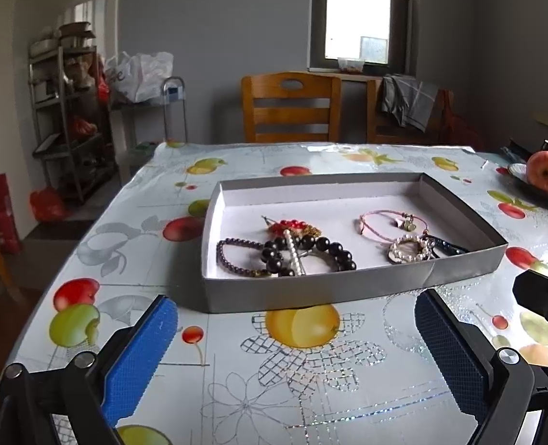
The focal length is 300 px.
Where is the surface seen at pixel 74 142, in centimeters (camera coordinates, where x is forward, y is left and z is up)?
(193.2, 161.4, 61.6)

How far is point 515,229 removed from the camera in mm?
319

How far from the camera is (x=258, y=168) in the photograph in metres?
0.51

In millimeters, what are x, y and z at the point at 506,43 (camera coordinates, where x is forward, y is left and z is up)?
(848, -1041, 819)

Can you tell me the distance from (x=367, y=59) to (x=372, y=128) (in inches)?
16.68

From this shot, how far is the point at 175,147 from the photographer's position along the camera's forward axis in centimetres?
59.3

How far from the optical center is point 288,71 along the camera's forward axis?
1.12 metres

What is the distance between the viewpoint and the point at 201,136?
4.393 feet

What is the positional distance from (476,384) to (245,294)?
0.17 meters

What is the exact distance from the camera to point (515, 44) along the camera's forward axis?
0.80 metres

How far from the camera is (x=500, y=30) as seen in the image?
855 millimetres

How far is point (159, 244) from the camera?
31.2 cm

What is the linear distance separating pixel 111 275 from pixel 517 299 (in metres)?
0.32

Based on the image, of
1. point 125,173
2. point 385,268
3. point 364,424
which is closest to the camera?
point 364,424

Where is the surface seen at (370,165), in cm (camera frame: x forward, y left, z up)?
(53.1, -18.0, 10.7)

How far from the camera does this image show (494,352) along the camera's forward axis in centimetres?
6.3

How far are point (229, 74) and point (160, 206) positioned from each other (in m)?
1.04

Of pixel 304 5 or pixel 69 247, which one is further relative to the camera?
pixel 69 247

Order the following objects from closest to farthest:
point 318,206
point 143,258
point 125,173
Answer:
1. point 143,258
2. point 318,206
3. point 125,173

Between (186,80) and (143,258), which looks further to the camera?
(186,80)

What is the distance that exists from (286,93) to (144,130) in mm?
711

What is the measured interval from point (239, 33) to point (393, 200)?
1.13 metres

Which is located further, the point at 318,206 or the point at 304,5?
the point at 304,5
